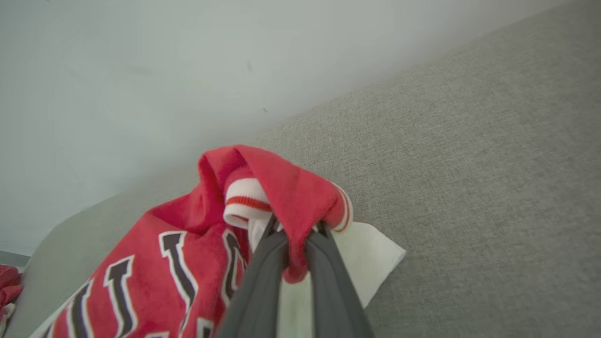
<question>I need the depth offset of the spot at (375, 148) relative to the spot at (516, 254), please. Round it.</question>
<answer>3 inches.</answer>
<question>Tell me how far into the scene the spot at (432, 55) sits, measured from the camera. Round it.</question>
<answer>15 inches.</answer>
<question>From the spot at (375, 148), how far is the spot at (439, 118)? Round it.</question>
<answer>2 inches.</answer>
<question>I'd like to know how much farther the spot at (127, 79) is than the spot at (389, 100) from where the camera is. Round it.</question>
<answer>6 inches.</answer>
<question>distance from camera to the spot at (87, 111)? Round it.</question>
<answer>17 inches.</answer>
